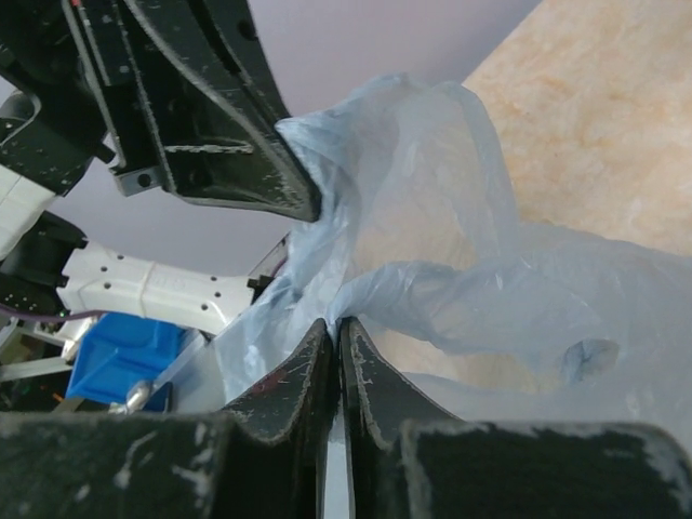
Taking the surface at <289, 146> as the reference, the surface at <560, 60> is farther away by 41.5 centimetres.
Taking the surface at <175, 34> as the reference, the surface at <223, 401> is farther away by 57.5 centimetres.
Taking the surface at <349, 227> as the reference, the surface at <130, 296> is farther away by 32.8 centimetres.
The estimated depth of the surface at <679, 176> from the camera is 40.7 centimetres.
